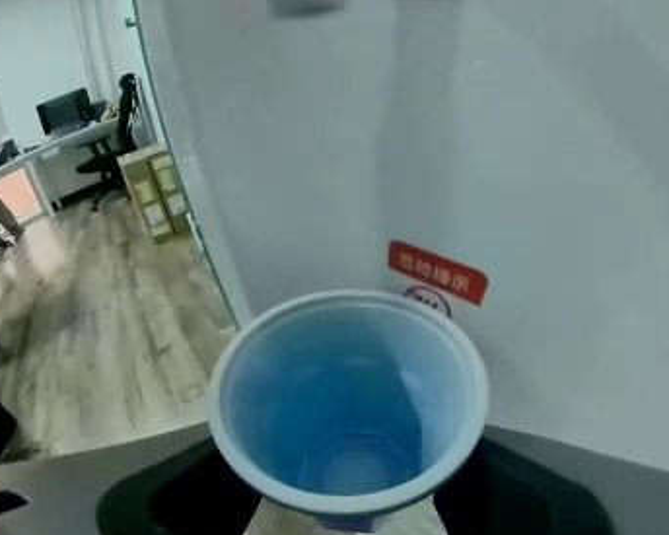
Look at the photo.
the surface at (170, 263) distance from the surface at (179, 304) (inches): 14
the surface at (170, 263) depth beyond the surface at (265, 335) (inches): 47
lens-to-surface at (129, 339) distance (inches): 35
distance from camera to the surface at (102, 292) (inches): 45
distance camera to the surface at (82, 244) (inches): 65
